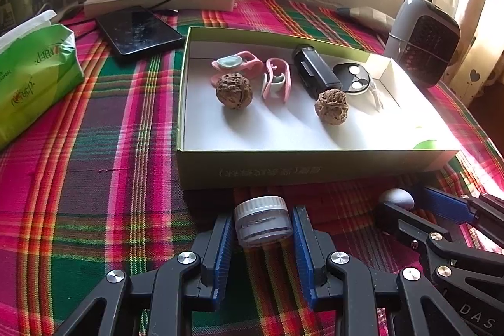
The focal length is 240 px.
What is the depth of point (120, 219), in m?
0.112
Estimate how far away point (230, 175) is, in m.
0.125
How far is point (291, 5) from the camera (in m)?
0.439
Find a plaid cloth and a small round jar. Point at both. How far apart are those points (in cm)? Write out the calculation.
Plaid cloth: pixel (68, 197), depth ≈ 10.9 cm
Small round jar: pixel (261, 222), depth ≈ 10.5 cm
Gap across the image ≈ 11.8 cm
Depth gap = 10.9 - 10.5 = 0.4 cm
Straight-line distance = √(gap across the image² + depth gap²) = √(11.8² + 0.4²) = 11.8 cm
